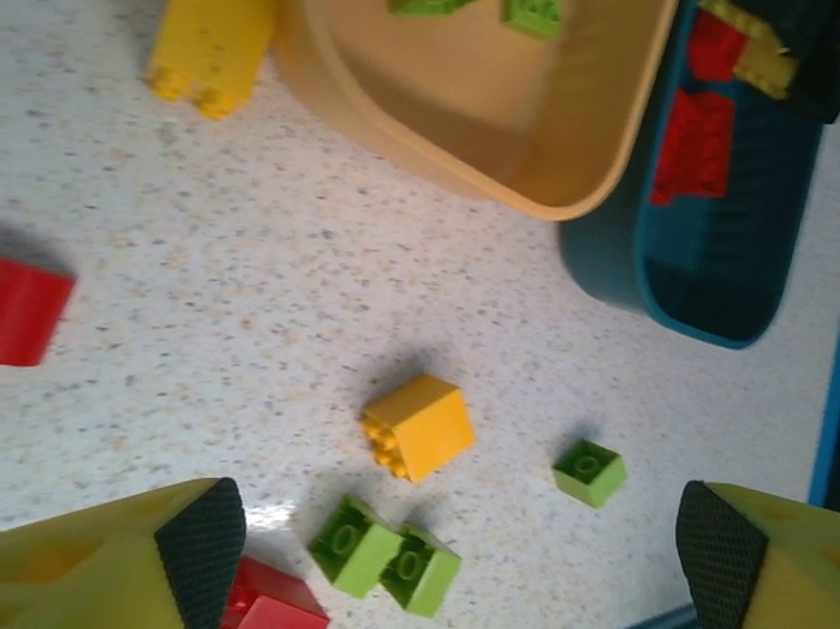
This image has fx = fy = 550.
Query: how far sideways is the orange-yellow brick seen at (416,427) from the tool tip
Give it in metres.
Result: left 0.020 m
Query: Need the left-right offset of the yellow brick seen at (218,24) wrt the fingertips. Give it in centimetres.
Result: left 8.1 cm
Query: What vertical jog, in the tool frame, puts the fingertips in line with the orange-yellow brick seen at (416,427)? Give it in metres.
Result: down 0.087 m
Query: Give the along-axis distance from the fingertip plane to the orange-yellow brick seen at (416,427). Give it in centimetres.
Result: about 12.8 cm
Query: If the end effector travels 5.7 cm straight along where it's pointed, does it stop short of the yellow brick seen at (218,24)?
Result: yep
